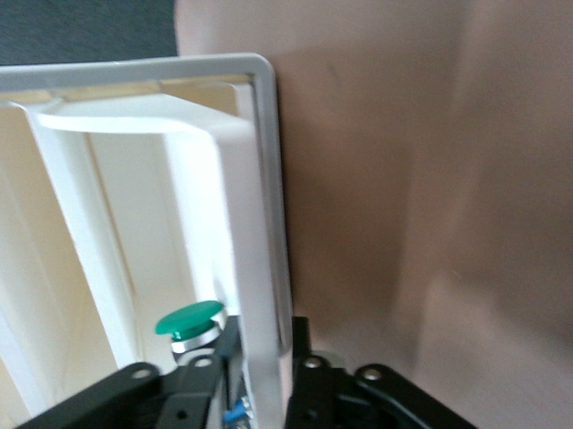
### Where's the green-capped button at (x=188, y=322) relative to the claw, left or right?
Left

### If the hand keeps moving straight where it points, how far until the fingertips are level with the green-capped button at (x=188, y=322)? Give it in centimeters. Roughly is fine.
About 3 cm

